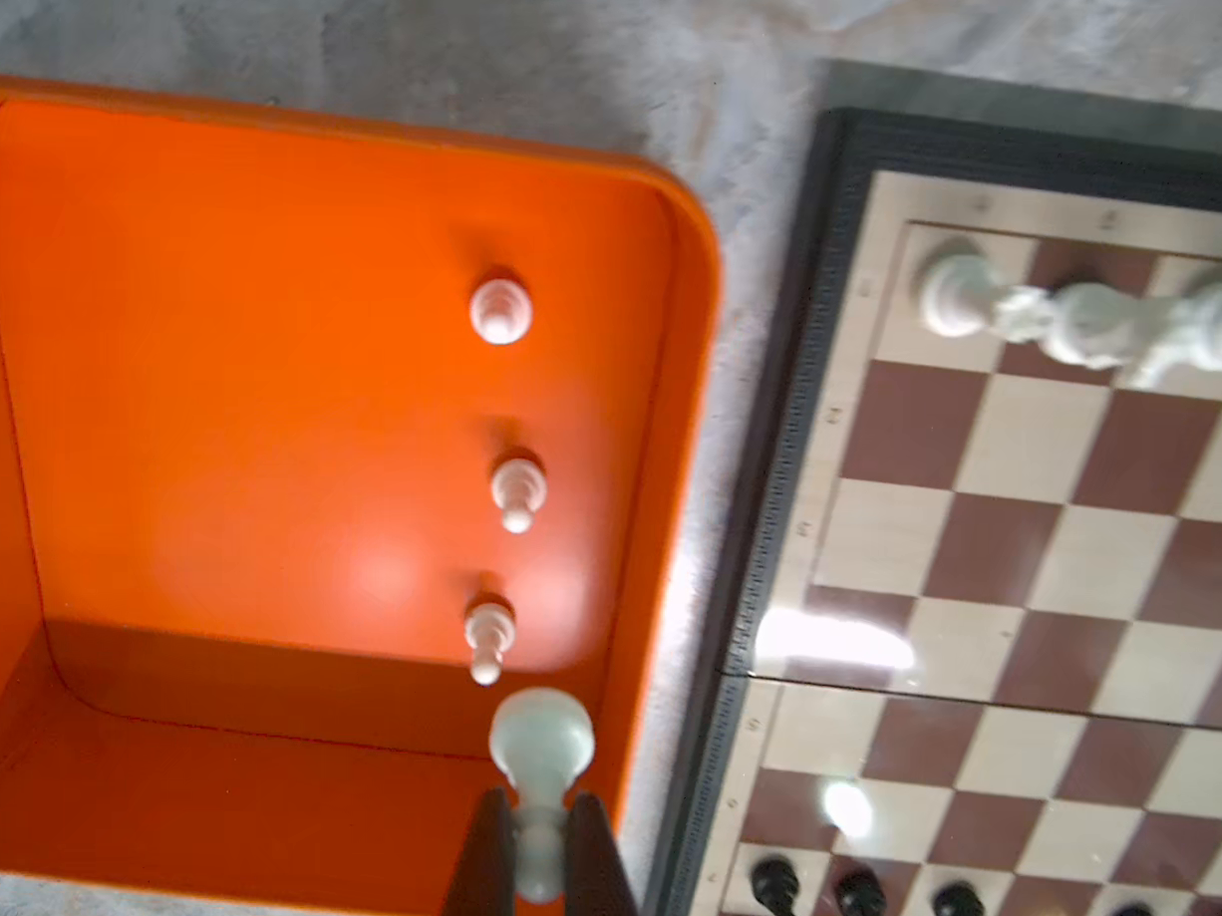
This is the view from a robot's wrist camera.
Q1. Suppose the image is cut in two down the middle and only the left piece is saved. Is the bare brown square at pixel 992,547 in the saved piece?
A1. no

Q2. Plotting raw top-origin pixel (x, y) centers on a standard y-up chart, which point sits nearer the chart's top, the white pawn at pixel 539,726 or the bare brown square?
A2. the white pawn

Q3. Sweeping a ruler's edge top-to-bottom across the picture, which object does it meet first, the white pawn or the bare brown square?
A3. the bare brown square

Q4. Dragging the orange tray at pixel 160,406 to the left in the image: away from the centre or toward the centre?
A4. away from the centre

Q5. If the gripper traveled in a straight line from the camera to each object, which trip would be shorter, the white pawn or the bare brown square?
A5. the white pawn

Q6. If the picture were gradually cropped from its left side, which of the white pawn or the bare brown square would survive longer?
A6. the bare brown square

